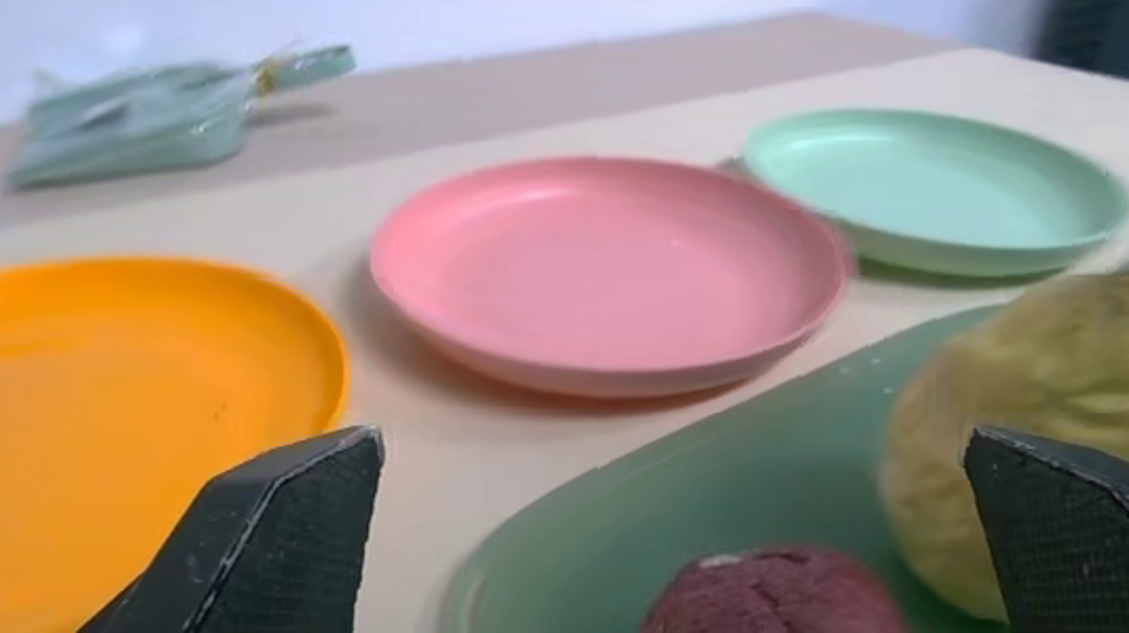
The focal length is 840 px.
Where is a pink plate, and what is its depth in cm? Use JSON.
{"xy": [611, 267], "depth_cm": 36.2}
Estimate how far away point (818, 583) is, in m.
0.143
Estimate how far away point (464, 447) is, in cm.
26.4
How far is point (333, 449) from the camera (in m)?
0.086
